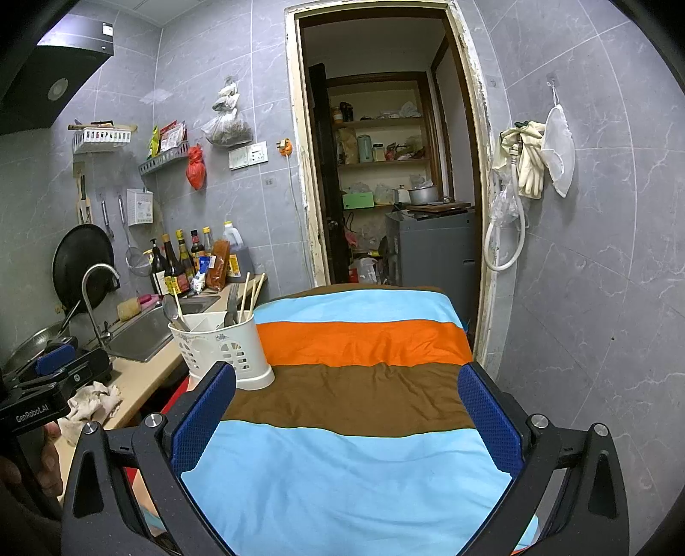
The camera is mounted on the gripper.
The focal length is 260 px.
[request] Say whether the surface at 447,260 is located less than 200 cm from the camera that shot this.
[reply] Yes.
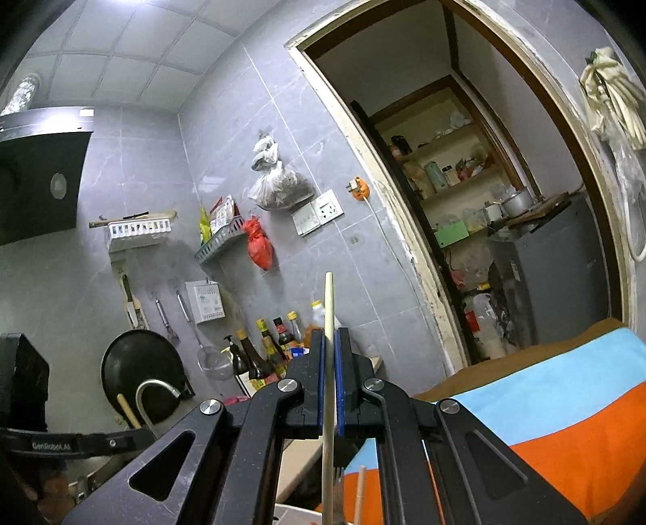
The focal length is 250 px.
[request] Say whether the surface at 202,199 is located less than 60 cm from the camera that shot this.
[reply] No.
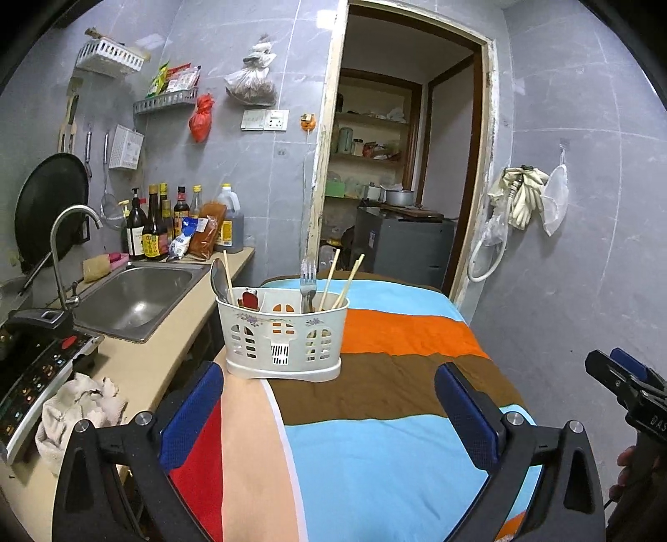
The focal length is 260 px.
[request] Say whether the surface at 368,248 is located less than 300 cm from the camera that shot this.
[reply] Yes.
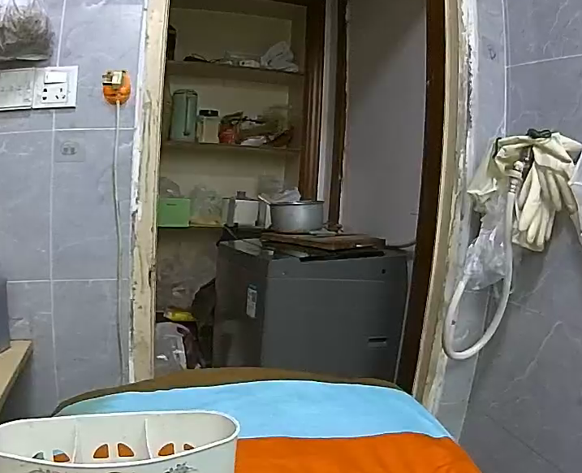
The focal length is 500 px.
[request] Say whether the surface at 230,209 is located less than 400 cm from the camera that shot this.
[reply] Yes.
